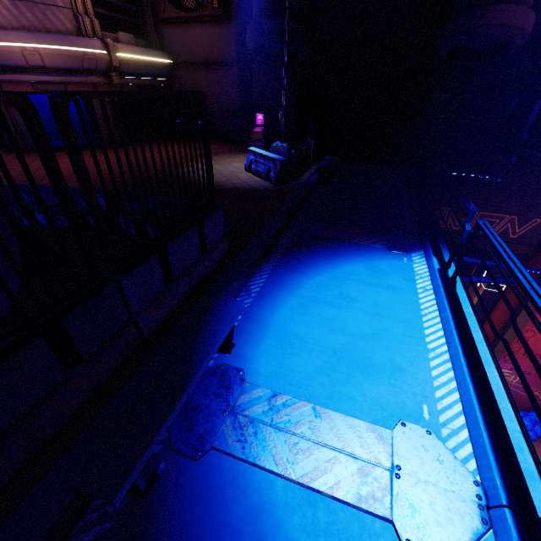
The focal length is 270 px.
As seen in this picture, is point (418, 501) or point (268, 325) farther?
point (268, 325)

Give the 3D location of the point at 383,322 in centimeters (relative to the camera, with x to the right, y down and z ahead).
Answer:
(175, 81, 420)

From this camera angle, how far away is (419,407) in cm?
308

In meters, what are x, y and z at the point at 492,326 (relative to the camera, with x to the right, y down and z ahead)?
(2.65, 0.67, 3.23)

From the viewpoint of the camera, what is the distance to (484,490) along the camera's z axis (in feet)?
7.98

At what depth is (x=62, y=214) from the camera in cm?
629

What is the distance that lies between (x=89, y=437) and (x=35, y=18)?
56.4 ft

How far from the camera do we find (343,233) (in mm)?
6711

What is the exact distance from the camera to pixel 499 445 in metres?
2.63

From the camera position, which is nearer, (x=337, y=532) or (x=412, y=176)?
(x=337, y=532)

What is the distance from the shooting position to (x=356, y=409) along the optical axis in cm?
305

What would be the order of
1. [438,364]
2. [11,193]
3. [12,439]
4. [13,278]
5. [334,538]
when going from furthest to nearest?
1. [11,193]
2. [13,278]
3. [438,364]
4. [12,439]
5. [334,538]

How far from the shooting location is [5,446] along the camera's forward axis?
2.27m

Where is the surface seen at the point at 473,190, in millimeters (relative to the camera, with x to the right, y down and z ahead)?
(9635, -3786, 12820)

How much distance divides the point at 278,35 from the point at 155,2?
36.2 ft

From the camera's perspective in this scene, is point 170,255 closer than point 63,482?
No

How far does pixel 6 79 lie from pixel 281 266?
15389 mm

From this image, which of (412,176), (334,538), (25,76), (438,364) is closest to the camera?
(334,538)

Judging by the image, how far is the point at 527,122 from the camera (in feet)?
31.2

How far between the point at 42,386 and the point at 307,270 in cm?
419

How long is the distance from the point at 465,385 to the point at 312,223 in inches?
193

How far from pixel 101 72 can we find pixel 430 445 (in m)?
18.4

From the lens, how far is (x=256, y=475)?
2.51 m
